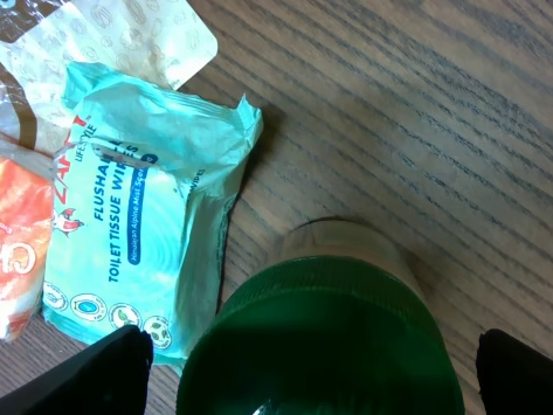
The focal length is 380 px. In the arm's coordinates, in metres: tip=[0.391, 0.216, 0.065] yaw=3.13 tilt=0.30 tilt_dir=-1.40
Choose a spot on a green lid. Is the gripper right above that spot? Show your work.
Green lid: pixel (320, 346)
Where the gripper would land: (321, 348)
Error right in the picture ≈ 0.001 m
Error up in the picture ≈ 0.007 m
Picture right, in the arm's axes = (cos(yaw), sin(yaw)) = (cos(3.13), sin(3.13)) = (-1.000, 0.012)
Picture up, in the arm's axes = (-sin(yaw), cos(yaw)) = (-0.012, -1.000)
Move = error right × picture right + error up × picture up = 0.001 × (-1.000, 0.012) + 0.007 × (-0.012, -1.000) = (-0.001, -0.007) m
New position = tip + move = (0.391, 0.216) + (-0.001, -0.007) = (0.390, 0.209) m
Length of the move = √((-0.001)² + (-0.007)²) = 0.007 m
Lined up (within 0.02 m)? 0.007 < 0.02, so yes
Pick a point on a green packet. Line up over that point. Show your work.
Green packet: pixel (152, 157)
Where the gripper would land: (321, 348)
Error right in the picture ≈ -0.060 m
Error up in the picture ≈ 0.047 m
Picture right, in the arm's axes = (cos(yaw), sin(yaw)) = (cos(3.13), sin(3.13)) = (-1.000, 0.012)
Picture up, in the arm's axes = (-sin(yaw), cos(yaw)) = (-0.012, -1.000)
Move = error right × picture right + error up × picture up = -0.060 × (-1.000, 0.012) + 0.047 × (-0.012, -1.000) = (0.059, -0.048) m
New position = tip + move = (0.391, 0.216) + (0.059, -0.048) = (0.450, 0.168) m
Length of the move = √(0.059² + (-0.048)²) = 0.076 m
Lined up before moving (within 0.02 m)? 0.076 ≥ 0.02, so no
